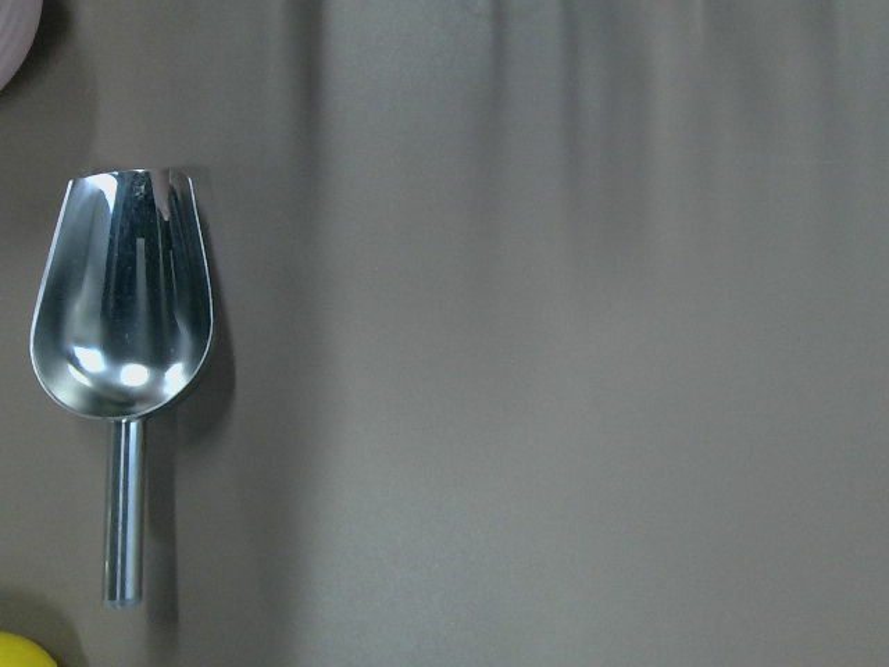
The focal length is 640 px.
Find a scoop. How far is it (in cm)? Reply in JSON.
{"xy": [122, 299], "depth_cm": 35.5}
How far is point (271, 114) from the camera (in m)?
0.385
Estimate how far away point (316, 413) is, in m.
0.384
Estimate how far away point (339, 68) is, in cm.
38.6
